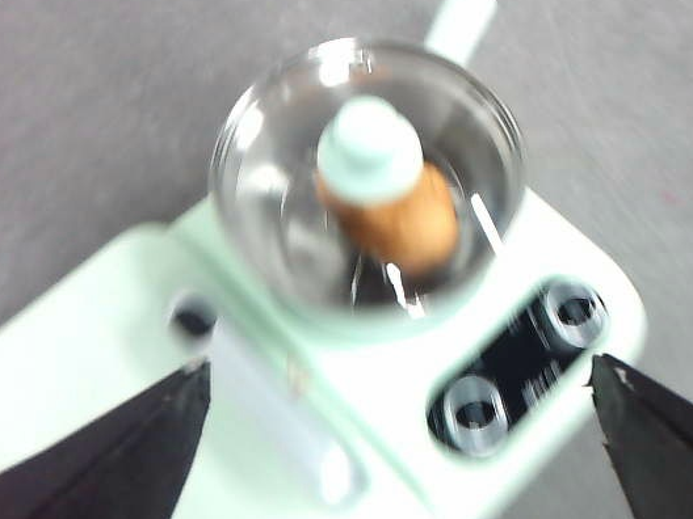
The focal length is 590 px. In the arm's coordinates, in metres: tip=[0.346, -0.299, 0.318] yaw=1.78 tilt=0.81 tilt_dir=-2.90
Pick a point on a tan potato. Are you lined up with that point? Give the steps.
Tan potato: at (406, 220)
Going straight down, the gripper lands at: (419, 469)
Offset right in the picture: about -0.003 m
Offset up in the picture: about 0.109 m
Picture right, in the arm's axes = (cos(yaw), sin(yaw)) = (cos(1.78), sin(1.78)) = (-0.208, 0.978)
Picture up, in the arm's axes = (-sin(yaw), cos(yaw)) = (-0.978, -0.208)
Move = offset right * picture right + offset up * picture up = -0.003 * (-0.208, 0.978) + 0.109 * (-0.978, -0.208) = (-0.106, -0.026) m
Target = tip + move = (0.346, -0.299) + (-0.106, -0.026) = (0.240, -0.325) m
Distance to move = sqrt((-0.106)^2 + (-0.026)^2) = 0.109 m
Lined up (within 0.02 m)? 0.109 >= 0.02, so no
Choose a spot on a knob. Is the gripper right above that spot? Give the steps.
Knob: at (366, 151)
Going straight down, the gripper lands at: (419, 469)
Offset right in the picture: about -0.020 m
Offset up in the picture: about 0.122 m
Picture right, in the arm's axes = (cos(yaw), sin(yaw)) = (cos(1.78), sin(1.78)) = (-0.208, 0.978)
Picture up, in the arm's axes = (-sin(yaw), cos(yaw)) = (-0.978, -0.208)
Move = offset right * picture right + offset up * picture up = -0.020 * (-0.208, 0.978) + 0.122 * (-0.978, -0.208) = (-0.115, -0.045) m
Target = tip + move = (0.346, -0.299) + (-0.115, -0.045) = (0.231, -0.344) m
Distance to move = sqrt((-0.115)^2 + (-0.045)^2) = 0.123 m
Lined up (within 0.02 m)? 0.123 >= 0.02, so no
